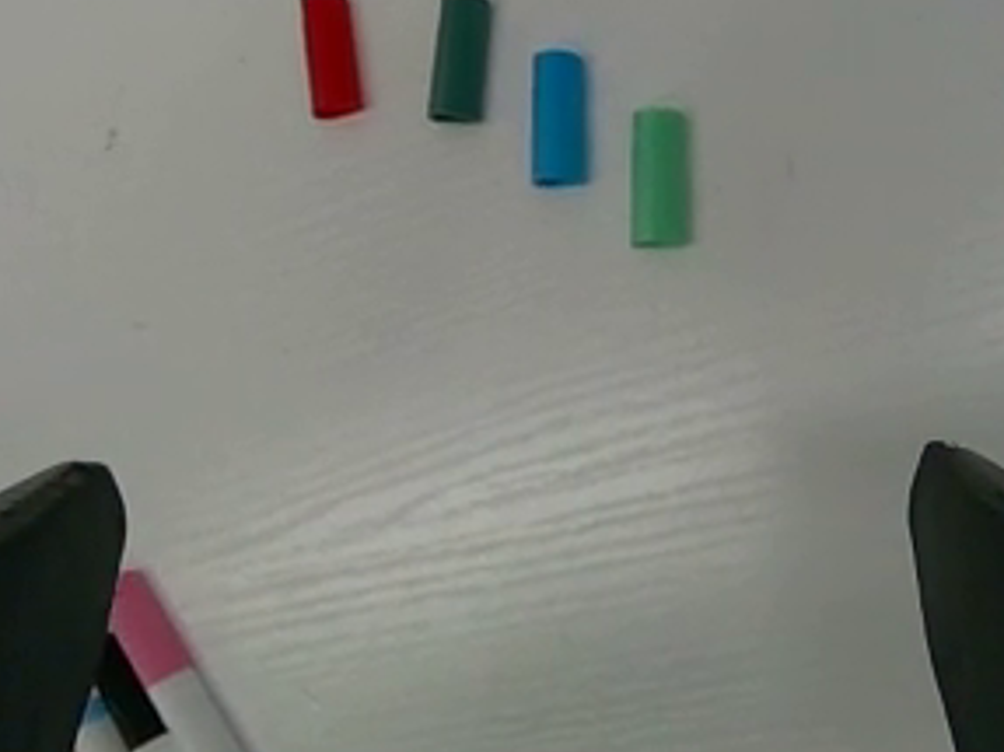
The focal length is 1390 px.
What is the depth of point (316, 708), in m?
0.33
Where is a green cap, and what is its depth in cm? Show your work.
Position in the image: (659, 127)
Edge pixels: (661, 110), (661, 246)
Size in pixels = 246 - 110 = 136 px
Real size: about 3.1 cm
Distance = focal length * real size / size in pixels = 1390 * 3.1 / 136 = 31.7 cm
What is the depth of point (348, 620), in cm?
33.2
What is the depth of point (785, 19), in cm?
30.7
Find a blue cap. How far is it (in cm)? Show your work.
Position in the image: (557, 75)
Edge pixels: (561, 50), (561, 187)
Size in pixels = 187 - 50 = 137 px
Real size: about 3.2 cm
Distance = focal length * real size / size in pixels = 1390 * 3.2 / 137 = 32.5 cm
